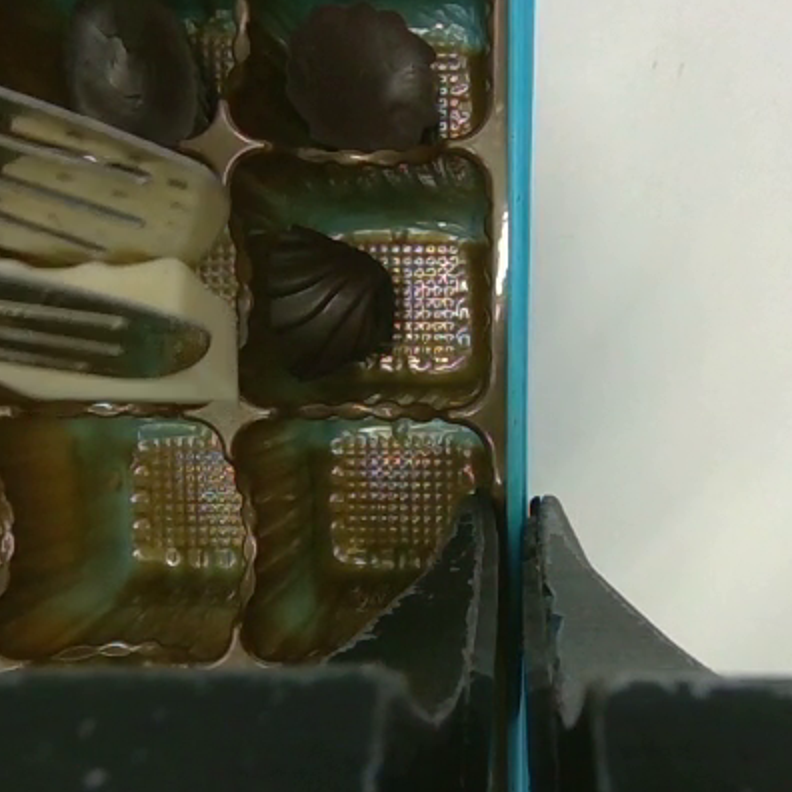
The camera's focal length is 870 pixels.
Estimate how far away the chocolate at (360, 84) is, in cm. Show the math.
Physical size ≈ 2.7 cm
Edges: (356, 5), (365, 150)
Size in pixels = √((365 − 356)² + (150 − 5)²) = 145 px
Depth = focal length × physical size / size in pixels = 870 × 2.7 / 145 = 16.2 cm
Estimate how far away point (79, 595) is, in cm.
18.5
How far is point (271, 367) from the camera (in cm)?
17.9
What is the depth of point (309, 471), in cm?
18.3
